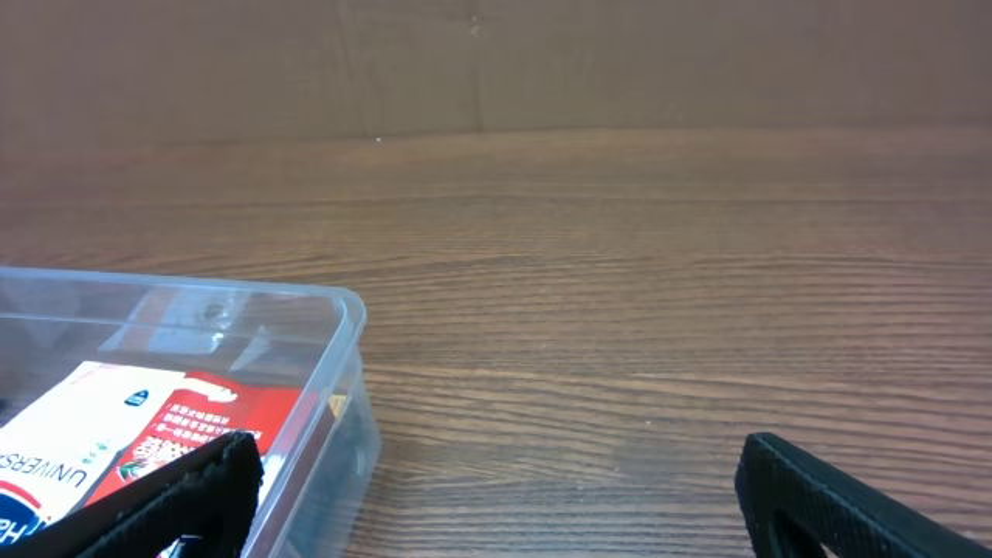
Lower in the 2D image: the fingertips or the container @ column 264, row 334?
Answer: the fingertips
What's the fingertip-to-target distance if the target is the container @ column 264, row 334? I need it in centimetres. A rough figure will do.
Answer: 20
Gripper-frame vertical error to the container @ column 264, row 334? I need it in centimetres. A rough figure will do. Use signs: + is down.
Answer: 6
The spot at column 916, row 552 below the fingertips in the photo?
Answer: yes
